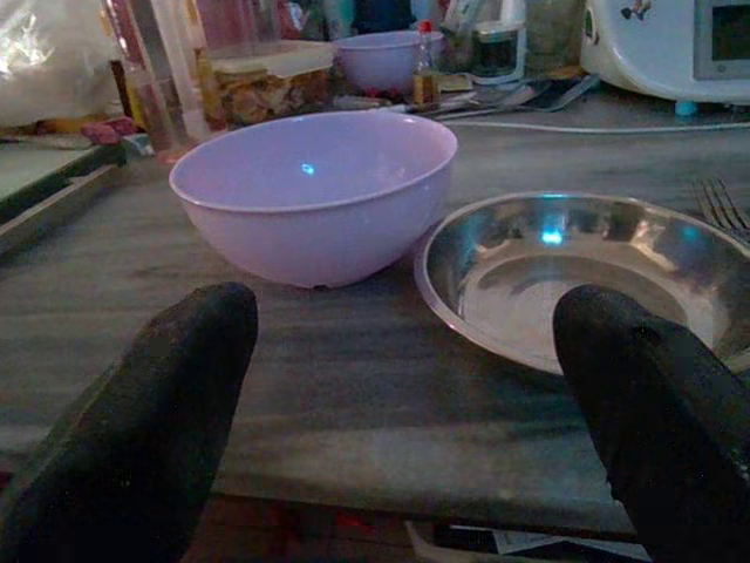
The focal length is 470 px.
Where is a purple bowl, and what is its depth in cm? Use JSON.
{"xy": [314, 194], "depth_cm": 31.5}
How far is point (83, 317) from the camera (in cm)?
25.9
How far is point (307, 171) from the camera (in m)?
0.31
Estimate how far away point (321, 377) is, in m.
0.20
